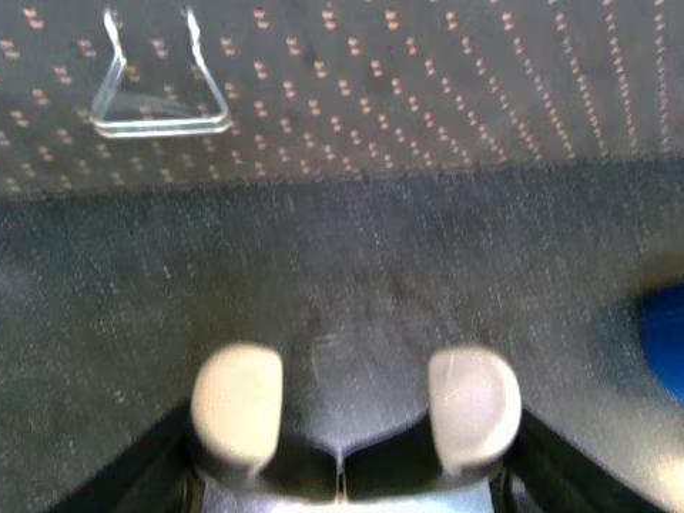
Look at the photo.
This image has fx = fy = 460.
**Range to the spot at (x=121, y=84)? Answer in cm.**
20.3 cm

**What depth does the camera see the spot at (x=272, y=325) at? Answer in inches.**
9.9 in

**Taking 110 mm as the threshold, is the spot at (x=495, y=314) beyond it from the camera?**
Yep

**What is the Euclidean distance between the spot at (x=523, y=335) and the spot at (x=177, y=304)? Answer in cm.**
20.3 cm

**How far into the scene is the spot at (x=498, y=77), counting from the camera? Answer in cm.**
24.3 cm

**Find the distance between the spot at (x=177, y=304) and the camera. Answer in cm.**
24.6 cm

